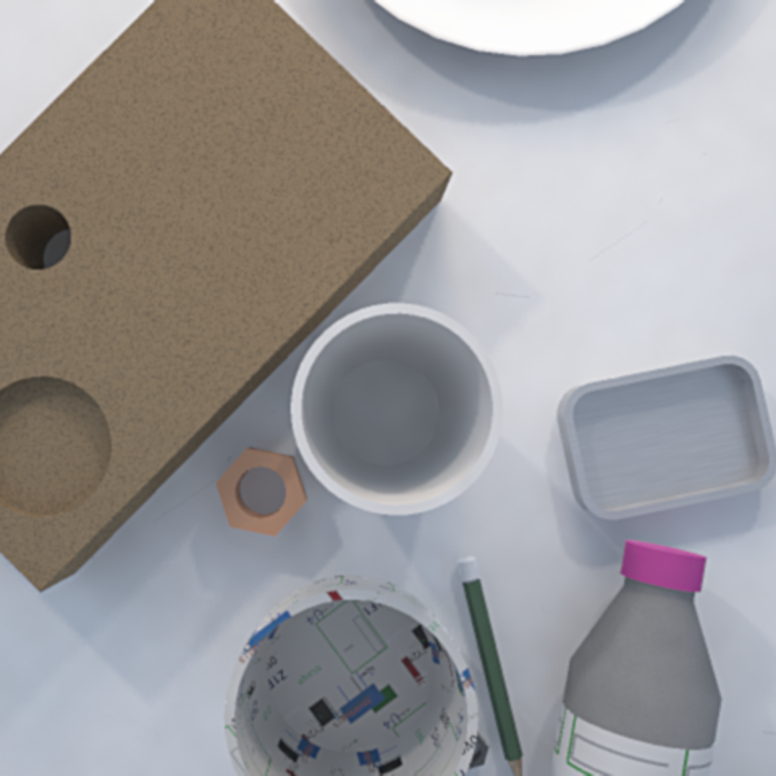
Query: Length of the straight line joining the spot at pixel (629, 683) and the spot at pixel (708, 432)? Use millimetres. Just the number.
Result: 113
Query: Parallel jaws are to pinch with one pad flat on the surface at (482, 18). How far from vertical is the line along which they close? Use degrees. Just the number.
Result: 21
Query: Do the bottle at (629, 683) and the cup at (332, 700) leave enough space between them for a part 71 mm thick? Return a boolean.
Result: false
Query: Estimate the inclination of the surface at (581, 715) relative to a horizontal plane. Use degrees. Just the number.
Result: 65
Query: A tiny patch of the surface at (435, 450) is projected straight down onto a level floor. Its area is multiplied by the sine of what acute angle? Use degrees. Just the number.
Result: 10
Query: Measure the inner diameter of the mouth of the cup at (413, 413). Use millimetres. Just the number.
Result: 61
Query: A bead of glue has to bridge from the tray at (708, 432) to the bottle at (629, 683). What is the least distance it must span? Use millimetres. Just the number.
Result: 9
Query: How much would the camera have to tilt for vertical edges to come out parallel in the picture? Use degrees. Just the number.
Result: 86
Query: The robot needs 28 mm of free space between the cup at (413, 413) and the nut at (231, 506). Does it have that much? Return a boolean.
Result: false
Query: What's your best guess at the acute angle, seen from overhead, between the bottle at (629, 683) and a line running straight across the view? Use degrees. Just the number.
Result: 80
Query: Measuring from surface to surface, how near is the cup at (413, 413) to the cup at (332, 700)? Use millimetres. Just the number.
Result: 29
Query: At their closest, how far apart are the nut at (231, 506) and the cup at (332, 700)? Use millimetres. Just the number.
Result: 22
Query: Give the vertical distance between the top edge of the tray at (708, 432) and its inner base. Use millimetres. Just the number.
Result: 10
